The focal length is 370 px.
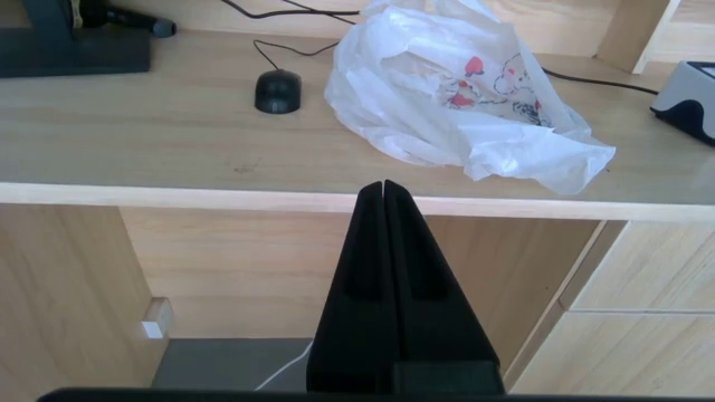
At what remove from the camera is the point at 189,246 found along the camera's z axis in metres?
0.98

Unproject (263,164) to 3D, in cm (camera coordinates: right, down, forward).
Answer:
(-8.0, -3.7, 31.0)

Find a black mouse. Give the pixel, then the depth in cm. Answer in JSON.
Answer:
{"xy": [279, 92], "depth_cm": 40.3}

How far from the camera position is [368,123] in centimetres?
35.4

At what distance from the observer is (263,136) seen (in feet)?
1.16

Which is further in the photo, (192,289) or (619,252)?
(192,289)

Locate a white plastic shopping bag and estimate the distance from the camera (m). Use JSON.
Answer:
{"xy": [458, 91], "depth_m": 0.498}

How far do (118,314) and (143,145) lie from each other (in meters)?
0.80

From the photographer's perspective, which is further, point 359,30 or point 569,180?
point 359,30

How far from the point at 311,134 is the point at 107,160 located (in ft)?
0.58

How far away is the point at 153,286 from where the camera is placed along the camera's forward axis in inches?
42.18

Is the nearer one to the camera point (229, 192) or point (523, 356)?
point (229, 192)

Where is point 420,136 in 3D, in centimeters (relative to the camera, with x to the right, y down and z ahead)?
(5.7, -6.3, 31.8)

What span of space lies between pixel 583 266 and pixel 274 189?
0.32m

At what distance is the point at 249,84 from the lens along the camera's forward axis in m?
0.47

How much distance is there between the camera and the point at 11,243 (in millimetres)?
597

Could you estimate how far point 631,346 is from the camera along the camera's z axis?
0.44 meters

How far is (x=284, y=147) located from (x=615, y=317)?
0.41 m

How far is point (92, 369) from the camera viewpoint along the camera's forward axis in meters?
0.83
